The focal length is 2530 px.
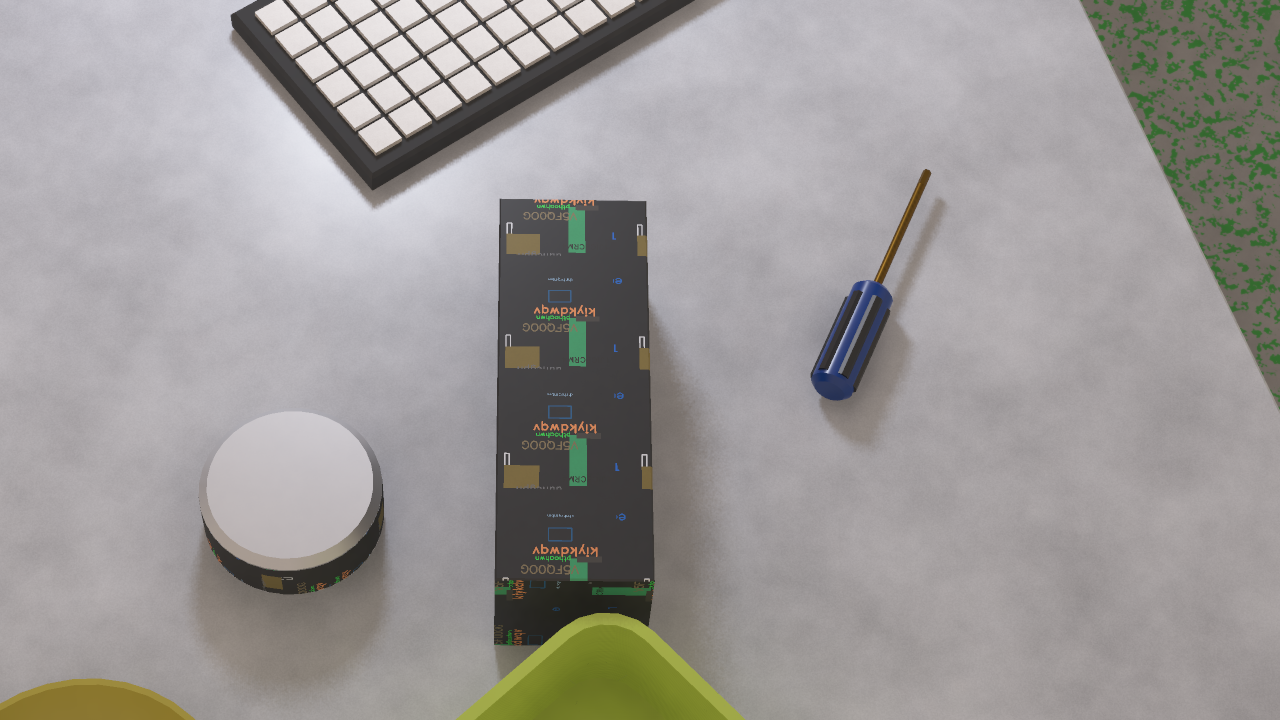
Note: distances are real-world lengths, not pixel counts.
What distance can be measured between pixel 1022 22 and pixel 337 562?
493mm

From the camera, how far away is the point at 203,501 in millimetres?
1169

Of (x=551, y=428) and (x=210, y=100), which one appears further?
(x=210, y=100)

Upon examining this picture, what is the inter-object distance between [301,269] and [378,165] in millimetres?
68

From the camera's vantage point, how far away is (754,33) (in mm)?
1364

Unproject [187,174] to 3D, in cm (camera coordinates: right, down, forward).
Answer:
(-23.2, -9.5, 129.9)

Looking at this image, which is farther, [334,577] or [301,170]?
[301,170]

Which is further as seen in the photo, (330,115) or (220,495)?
(330,115)

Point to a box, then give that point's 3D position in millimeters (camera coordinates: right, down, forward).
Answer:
(572,417), at (-31, 26, 1157)

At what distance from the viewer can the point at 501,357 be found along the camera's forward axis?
46.10 inches

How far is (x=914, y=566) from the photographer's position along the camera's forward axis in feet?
3.96

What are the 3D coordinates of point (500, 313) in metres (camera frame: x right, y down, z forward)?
(-0.065, -0.022, 1.183)

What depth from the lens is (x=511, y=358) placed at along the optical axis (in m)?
1.17

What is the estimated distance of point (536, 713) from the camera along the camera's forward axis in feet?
3.78

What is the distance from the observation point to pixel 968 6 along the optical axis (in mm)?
1382

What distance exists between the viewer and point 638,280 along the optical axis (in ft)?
3.92

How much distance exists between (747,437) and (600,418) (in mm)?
108

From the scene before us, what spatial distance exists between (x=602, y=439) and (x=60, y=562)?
0.864 feet
